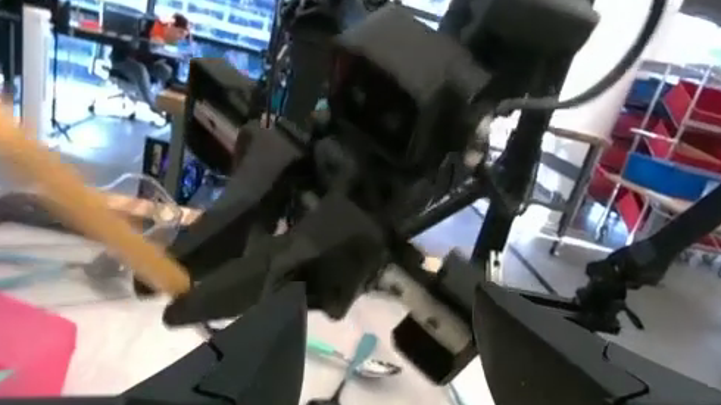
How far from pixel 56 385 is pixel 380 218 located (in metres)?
0.36

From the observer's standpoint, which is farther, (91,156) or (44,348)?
(91,156)

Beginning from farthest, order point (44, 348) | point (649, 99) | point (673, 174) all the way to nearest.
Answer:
point (649, 99)
point (673, 174)
point (44, 348)

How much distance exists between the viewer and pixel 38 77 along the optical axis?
3.06 metres

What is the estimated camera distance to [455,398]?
0.55 meters

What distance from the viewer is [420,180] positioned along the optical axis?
0.21 meters

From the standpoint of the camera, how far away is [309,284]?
0.592 feet

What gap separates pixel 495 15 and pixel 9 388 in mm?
407

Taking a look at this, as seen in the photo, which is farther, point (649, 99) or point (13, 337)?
point (649, 99)

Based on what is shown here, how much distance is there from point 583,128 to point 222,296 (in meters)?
4.09

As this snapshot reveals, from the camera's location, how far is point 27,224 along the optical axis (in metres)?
0.67

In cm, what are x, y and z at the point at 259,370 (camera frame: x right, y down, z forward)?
(-1.4, 2.4, 6.6)

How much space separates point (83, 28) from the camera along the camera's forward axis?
11.133 feet

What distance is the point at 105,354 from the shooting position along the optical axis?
0.47 metres

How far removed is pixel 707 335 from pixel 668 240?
315.5cm

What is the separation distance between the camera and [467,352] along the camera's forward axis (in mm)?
205

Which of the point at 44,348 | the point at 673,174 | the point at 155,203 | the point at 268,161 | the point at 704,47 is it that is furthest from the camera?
the point at 704,47

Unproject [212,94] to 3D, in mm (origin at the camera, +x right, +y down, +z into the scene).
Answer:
(-76, -55, 246)

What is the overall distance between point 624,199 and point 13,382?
14.013 feet

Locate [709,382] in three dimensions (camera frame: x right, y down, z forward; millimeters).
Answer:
(1903, 980, 2586)

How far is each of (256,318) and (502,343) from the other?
1.82 inches

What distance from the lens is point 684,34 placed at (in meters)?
4.67

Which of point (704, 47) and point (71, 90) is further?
point (704, 47)
